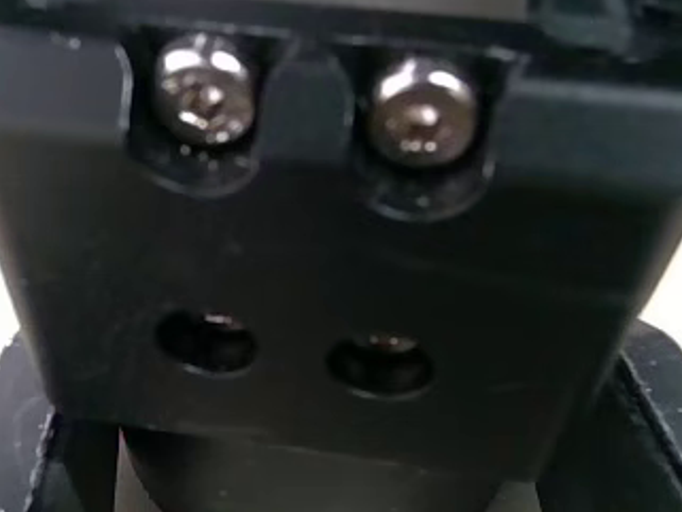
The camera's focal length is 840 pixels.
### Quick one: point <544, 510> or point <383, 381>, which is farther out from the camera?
point <544, 510>

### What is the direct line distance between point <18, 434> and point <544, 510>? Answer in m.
~0.052 metres

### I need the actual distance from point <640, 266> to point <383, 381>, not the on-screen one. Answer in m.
~0.017 metres

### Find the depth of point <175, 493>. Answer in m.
~0.076 metres

